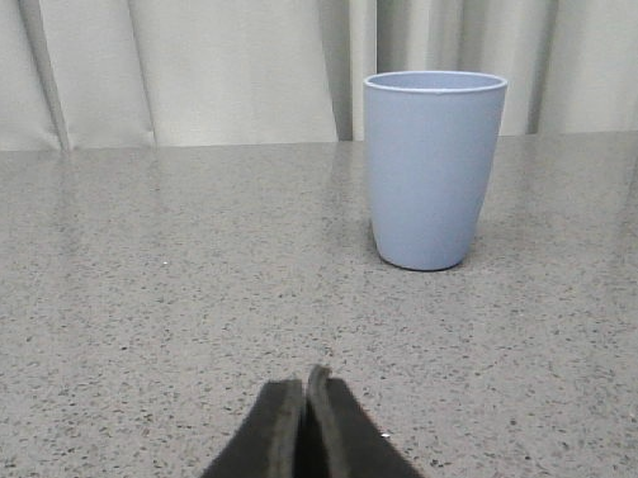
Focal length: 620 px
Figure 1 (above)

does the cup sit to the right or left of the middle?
right

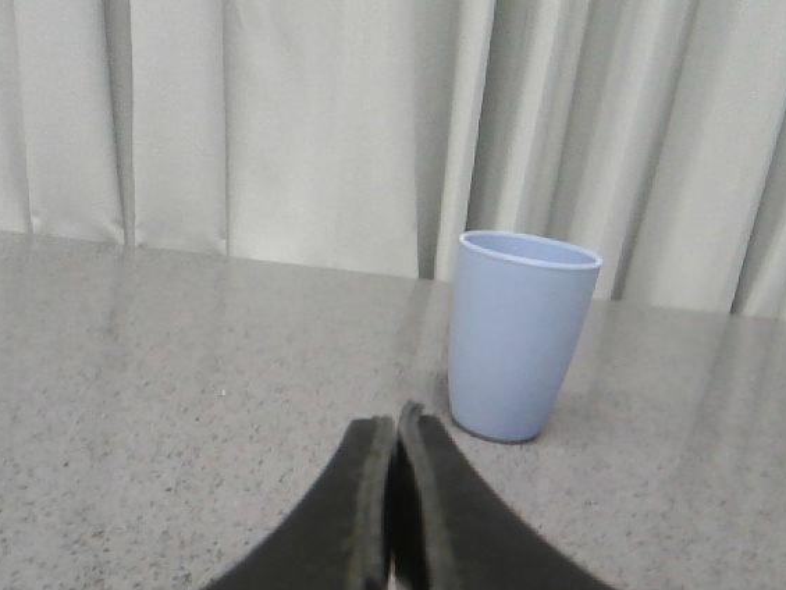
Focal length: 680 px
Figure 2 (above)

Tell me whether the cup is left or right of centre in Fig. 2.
right

